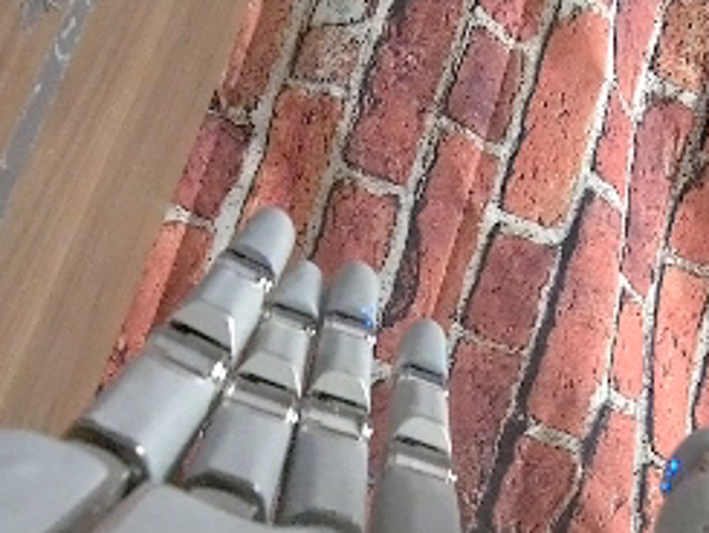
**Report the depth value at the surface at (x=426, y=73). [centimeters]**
Close to 59.0 cm.

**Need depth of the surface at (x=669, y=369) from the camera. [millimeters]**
About 611 mm from the camera.

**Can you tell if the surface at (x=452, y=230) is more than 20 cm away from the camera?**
Yes

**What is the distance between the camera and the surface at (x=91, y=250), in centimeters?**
39.5 cm from the camera.

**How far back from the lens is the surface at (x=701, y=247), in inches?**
About 25.3 in from the camera.

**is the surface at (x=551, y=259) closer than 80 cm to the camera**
Yes

